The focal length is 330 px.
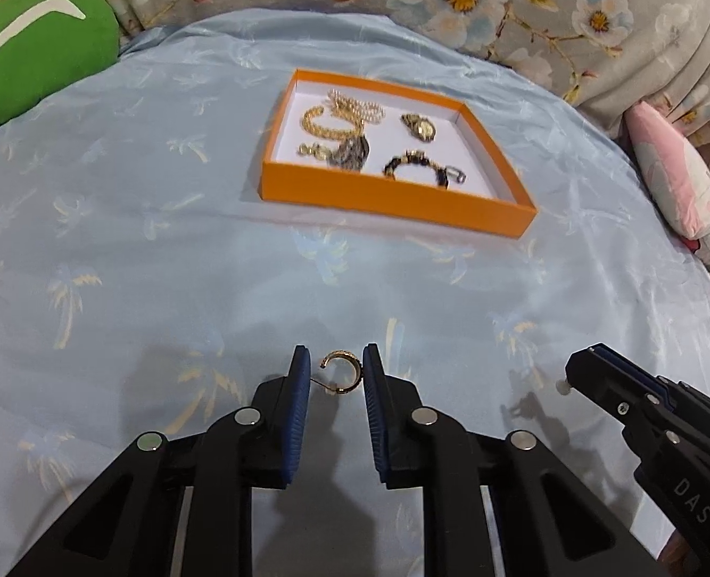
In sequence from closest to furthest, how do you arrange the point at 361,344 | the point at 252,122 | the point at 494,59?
the point at 361,344 → the point at 252,122 → the point at 494,59

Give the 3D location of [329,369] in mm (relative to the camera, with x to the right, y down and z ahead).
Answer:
(-11, 37, 148)

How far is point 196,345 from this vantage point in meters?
0.139

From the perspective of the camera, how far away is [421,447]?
0.245 feet

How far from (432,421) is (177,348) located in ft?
0.386

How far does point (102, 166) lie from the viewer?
196mm

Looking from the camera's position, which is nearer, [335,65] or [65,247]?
[65,247]

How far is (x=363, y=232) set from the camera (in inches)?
8.08

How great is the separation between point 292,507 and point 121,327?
116mm

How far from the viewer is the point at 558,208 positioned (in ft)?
0.952

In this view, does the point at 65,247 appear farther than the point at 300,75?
No

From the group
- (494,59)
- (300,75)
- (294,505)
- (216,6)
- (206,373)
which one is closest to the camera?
(294,505)

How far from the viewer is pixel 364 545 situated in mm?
104

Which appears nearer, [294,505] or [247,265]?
[294,505]

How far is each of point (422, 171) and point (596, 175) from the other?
39.7 cm

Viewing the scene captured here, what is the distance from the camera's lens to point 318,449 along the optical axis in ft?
0.413

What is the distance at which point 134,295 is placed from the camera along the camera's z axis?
0.144m

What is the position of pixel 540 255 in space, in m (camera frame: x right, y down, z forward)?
(0.152, -0.025, 0.237)

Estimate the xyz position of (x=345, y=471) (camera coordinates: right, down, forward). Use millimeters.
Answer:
(-3, 77, 123)

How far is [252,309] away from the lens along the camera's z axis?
157 mm

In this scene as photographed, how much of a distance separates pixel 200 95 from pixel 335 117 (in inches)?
6.33

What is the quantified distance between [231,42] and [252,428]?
1.722 ft

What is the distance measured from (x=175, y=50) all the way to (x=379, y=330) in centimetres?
48.6
